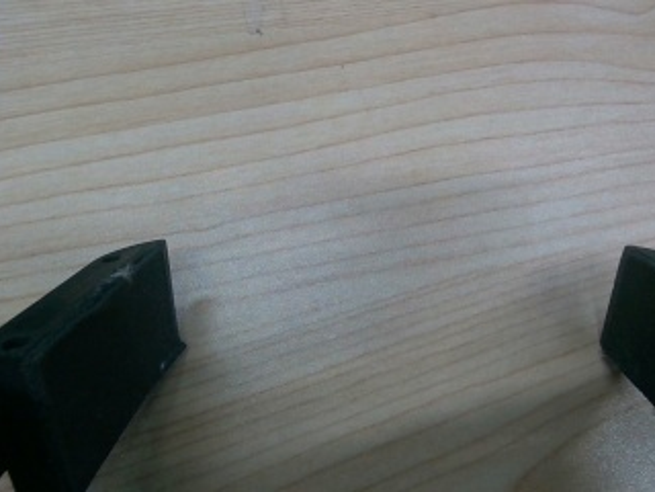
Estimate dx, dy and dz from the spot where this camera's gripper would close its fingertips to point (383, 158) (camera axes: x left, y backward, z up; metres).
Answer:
(0.000, -0.007, 0.030)

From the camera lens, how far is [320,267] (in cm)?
10.7

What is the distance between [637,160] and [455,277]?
0.065m

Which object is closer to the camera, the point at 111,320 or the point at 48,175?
the point at 111,320

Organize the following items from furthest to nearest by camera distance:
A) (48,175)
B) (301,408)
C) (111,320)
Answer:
(48,175)
(301,408)
(111,320)

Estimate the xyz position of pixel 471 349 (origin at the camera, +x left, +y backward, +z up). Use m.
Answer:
(-0.033, -0.099, -0.023)

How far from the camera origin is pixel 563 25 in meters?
0.139

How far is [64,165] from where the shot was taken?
0.120 m

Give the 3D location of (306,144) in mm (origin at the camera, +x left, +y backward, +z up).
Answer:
(6, -122, 28)

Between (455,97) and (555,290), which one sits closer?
(555,290)

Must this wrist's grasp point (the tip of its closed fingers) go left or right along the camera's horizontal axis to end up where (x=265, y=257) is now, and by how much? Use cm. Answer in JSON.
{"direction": "left", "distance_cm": 3.0}

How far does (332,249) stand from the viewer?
0.109 m

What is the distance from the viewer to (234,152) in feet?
0.397

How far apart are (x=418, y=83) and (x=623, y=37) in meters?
0.071

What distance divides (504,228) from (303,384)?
62mm

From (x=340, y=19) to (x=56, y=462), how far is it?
0.448 ft

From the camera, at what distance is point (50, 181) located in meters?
0.118

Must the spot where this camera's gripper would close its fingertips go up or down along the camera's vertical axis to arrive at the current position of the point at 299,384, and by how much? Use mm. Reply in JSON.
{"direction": "down", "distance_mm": 24}

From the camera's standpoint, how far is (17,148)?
0.122 metres

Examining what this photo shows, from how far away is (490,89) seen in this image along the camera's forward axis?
0.423 ft

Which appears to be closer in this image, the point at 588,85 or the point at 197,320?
the point at 197,320

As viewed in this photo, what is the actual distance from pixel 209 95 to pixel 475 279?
90 mm

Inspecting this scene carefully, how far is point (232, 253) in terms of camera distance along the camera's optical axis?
0.109 meters

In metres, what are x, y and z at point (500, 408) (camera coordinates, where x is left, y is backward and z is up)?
(-0.038, -0.094, -0.035)

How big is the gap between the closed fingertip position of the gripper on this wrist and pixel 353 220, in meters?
0.016

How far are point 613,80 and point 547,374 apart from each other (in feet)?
0.305

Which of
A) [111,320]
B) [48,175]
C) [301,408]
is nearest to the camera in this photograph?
[111,320]
